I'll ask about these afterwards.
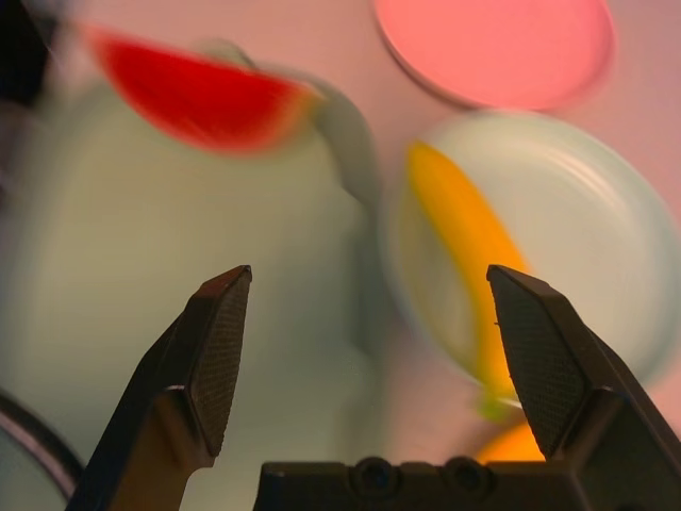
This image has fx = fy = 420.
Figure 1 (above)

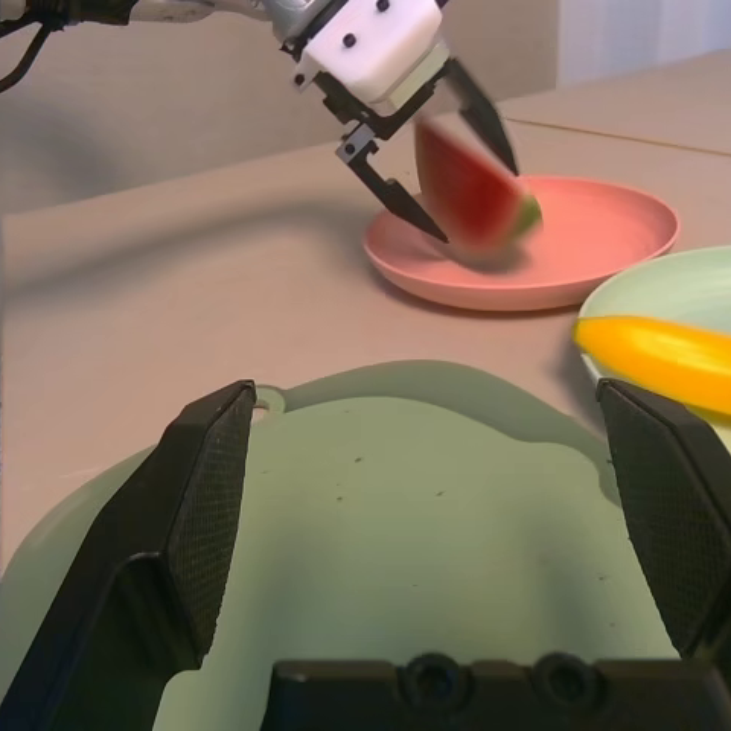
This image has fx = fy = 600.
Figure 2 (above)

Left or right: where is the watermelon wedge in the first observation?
left
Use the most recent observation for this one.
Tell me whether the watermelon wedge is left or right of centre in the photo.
right
